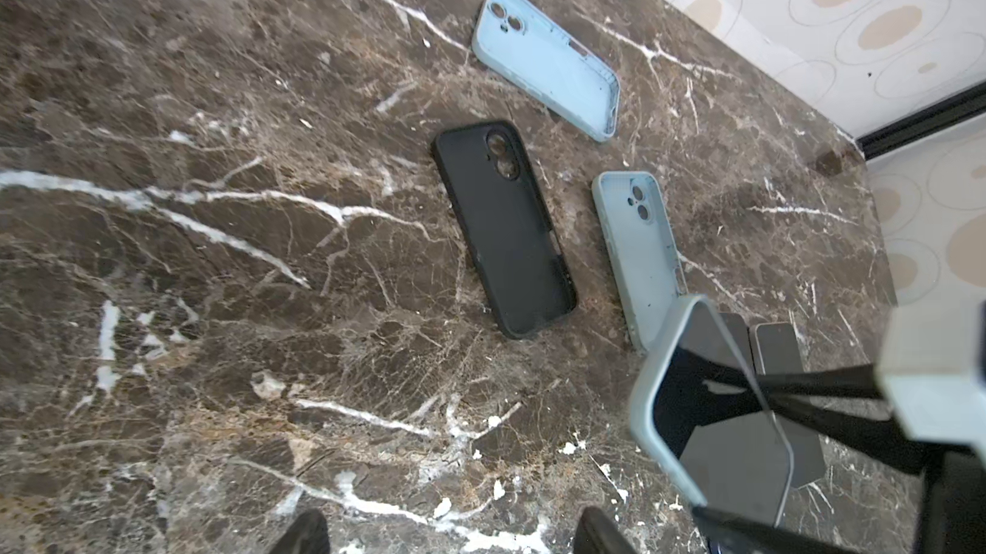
Input: What's farther from the viewpoint: the black case at 501,210 or the light blue case at 521,43?
Output: The light blue case
Input: Measure the black case at 501,210 for me, longest side. Round it. Say it as you would aloud.
Output: Fifteen centimetres
